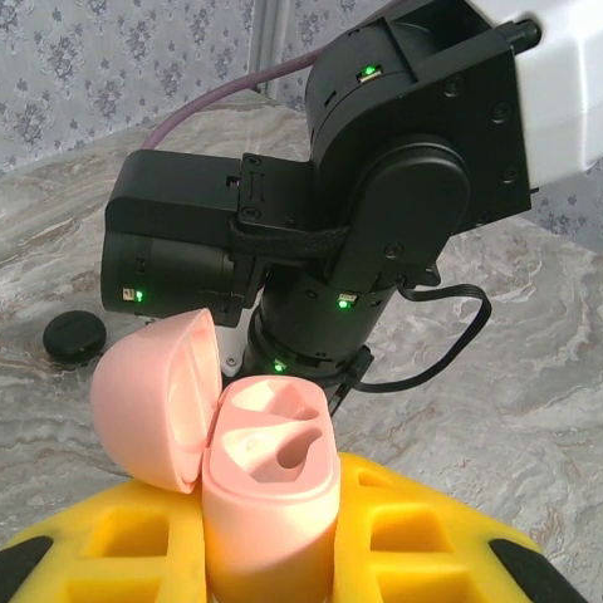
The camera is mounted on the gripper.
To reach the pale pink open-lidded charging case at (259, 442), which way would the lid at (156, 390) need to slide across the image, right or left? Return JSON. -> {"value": "right"}
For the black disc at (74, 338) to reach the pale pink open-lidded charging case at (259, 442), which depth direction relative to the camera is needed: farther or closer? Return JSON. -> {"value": "closer"}
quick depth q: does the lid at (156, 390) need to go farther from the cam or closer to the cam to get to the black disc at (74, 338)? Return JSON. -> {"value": "farther"}
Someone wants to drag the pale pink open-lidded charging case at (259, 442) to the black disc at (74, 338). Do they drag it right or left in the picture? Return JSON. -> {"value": "left"}
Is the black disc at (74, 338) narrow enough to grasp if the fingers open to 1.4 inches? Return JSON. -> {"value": false}
